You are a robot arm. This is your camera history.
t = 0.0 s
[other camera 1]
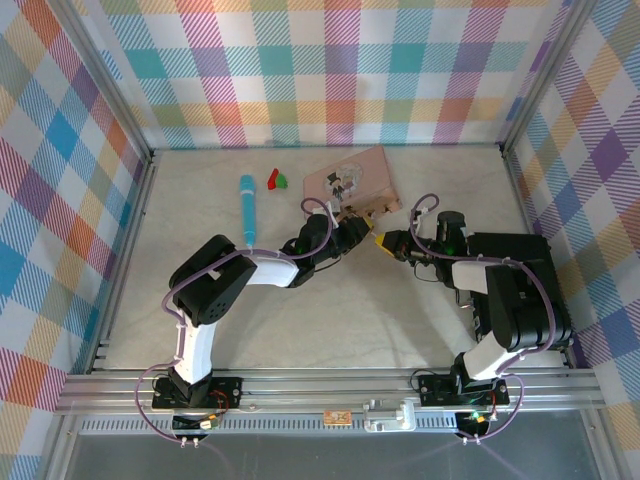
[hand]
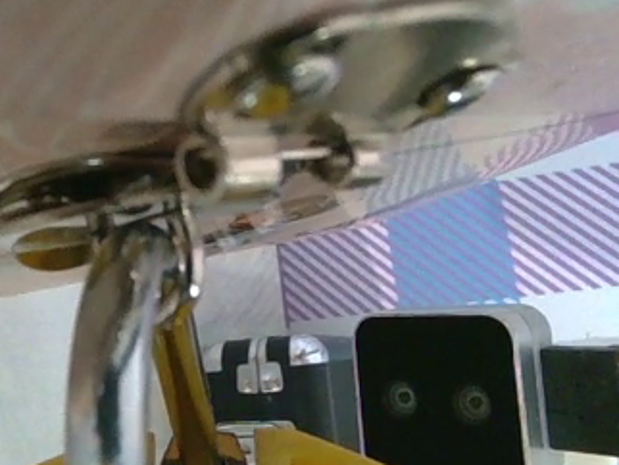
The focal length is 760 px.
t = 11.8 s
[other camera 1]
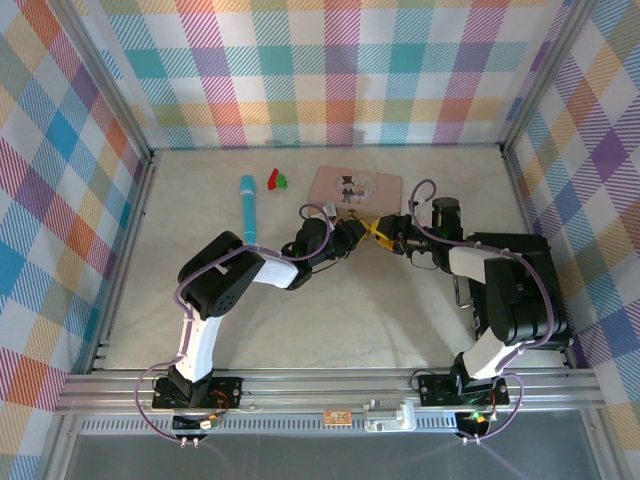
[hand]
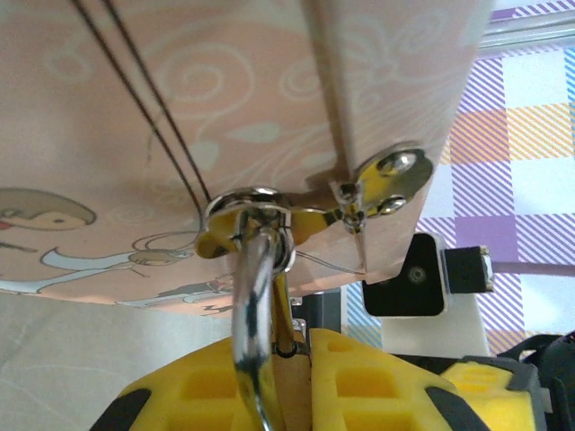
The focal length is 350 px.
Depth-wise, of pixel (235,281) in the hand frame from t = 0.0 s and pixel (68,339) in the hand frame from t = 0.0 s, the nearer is pixel (68,339) in the hand frame from t = 0.0 s.
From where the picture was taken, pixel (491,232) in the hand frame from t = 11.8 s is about 55.6 centimeters away.
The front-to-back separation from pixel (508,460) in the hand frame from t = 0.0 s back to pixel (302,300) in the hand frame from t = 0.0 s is 44.8 centimeters.
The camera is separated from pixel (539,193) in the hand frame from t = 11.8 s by 54.6 centimeters.
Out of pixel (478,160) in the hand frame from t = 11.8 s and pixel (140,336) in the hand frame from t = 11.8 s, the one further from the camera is pixel (478,160) in the hand frame from t = 11.8 s.
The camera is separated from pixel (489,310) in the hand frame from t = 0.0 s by 18.9 centimeters.
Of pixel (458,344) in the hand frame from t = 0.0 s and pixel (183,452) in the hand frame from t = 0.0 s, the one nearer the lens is pixel (183,452) in the hand frame from t = 0.0 s.
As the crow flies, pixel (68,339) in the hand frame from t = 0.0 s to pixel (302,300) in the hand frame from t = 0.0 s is 36.4 centimeters.
